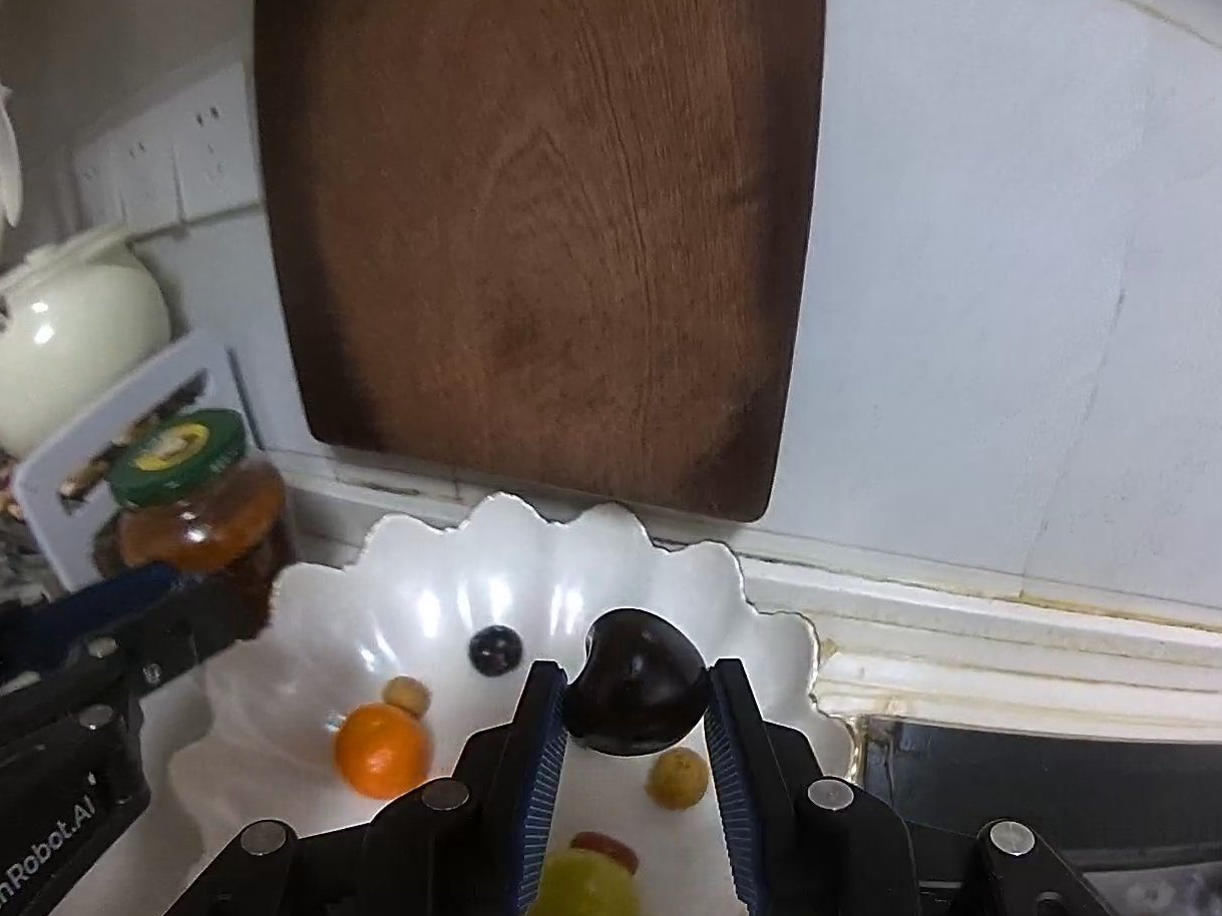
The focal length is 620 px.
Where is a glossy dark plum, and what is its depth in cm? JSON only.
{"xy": [640, 692], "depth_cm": 11.1}
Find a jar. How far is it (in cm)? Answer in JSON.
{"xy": [200, 506], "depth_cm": 24.4}
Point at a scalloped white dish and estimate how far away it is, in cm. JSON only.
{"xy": [406, 610], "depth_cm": 31.7}
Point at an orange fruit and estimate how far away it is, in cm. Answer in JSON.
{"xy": [384, 751], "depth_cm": 24.3}
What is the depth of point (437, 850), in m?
0.07
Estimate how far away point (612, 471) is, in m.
0.29
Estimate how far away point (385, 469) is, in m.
0.39
